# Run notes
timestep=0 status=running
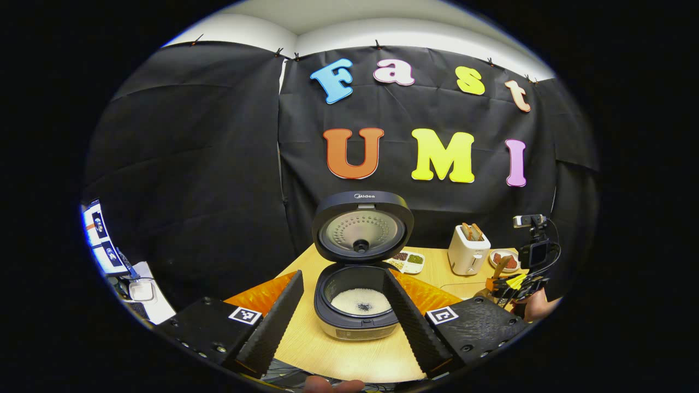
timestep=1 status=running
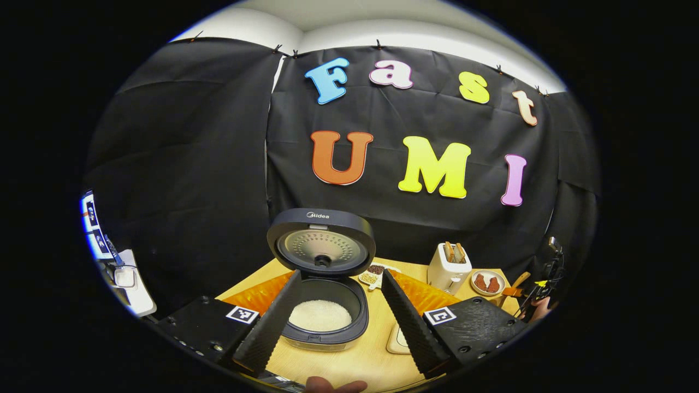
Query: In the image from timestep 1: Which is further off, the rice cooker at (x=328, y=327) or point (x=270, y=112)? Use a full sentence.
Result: Between the rice cooker at (x=328, y=327) and point (x=270, y=112), the more distant from the lens is point (x=270, y=112).
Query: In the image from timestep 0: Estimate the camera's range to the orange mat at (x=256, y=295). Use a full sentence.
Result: The range from the camera to the orange mat at (x=256, y=295) is 9.0 cm.
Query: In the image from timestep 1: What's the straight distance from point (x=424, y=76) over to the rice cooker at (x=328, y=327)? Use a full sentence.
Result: From point (x=424, y=76) to the rice cooker at (x=328, y=327) it is 121.3 cm.
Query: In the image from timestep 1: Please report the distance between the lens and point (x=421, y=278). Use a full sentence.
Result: The depth at point (x=421, y=278) is 60.5 cm.
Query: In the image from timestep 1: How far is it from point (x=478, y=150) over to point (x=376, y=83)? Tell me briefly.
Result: Straight-line distance, point (x=478, y=150) to point (x=376, y=83): 62.8 cm.
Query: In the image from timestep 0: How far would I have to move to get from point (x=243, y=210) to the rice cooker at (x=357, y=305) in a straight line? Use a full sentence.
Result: The rice cooker at (x=357, y=305) lies at a distance from point (x=243, y=210) of about 71.0 cm.
